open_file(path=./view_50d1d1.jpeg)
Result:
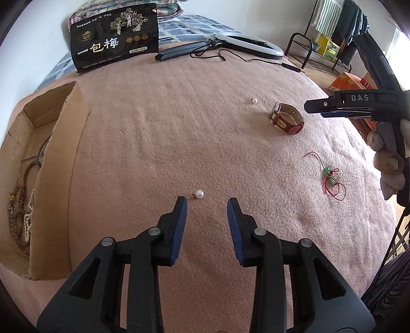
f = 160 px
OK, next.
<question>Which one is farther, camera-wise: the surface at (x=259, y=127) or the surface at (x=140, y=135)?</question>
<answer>The surface at (x=259, y=127)</answer>
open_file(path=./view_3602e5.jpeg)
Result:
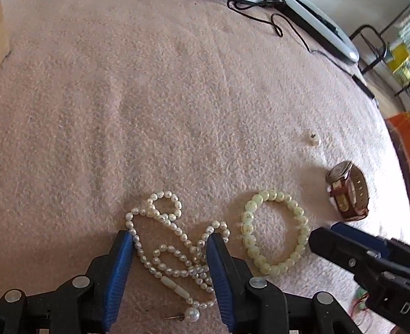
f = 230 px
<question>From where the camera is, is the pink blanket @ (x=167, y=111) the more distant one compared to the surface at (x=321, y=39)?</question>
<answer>No</answer>
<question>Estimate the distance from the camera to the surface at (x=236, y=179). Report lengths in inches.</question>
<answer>6.1in</answer>
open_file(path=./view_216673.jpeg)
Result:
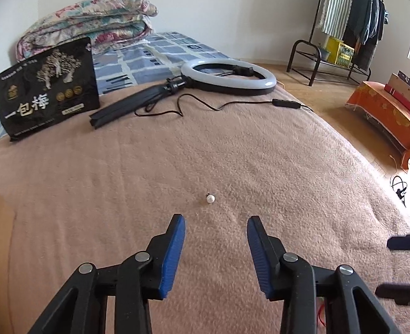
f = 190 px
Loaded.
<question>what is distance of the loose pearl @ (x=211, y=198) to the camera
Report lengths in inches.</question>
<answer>8.3in</answer>
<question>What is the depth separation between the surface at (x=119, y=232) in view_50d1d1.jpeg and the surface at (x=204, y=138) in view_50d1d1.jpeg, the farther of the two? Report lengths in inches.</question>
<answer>2.7in</answer>
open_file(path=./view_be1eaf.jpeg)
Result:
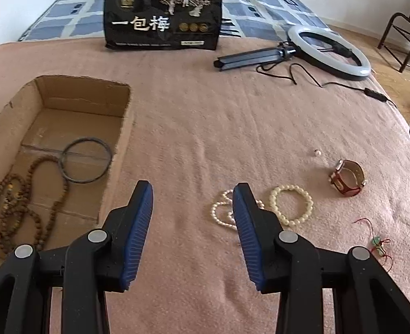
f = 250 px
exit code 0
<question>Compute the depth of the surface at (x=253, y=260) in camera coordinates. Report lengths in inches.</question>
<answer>3.3in</answer>
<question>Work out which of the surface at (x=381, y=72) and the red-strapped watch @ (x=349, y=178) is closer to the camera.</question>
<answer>The red-strapped watch @ (x=349, y=178)</answer>
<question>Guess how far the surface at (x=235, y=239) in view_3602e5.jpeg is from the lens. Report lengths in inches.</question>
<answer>5.4in</answer>
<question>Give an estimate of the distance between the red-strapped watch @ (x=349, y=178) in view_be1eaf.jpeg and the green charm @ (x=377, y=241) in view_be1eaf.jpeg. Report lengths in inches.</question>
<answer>4.4in</answer>
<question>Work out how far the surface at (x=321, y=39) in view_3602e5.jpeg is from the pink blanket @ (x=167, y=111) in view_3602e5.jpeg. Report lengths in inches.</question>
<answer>14.5in</answer>
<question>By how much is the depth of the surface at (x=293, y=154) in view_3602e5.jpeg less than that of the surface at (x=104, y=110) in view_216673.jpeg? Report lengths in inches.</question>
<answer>4.0in</answer>
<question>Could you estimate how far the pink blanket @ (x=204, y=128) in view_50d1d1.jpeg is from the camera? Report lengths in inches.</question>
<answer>8.0in</answer>
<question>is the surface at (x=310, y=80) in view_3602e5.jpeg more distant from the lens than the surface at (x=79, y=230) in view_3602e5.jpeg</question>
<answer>Yes</answer>
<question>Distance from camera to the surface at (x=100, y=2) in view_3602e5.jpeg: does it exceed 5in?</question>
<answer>Yes</answer>
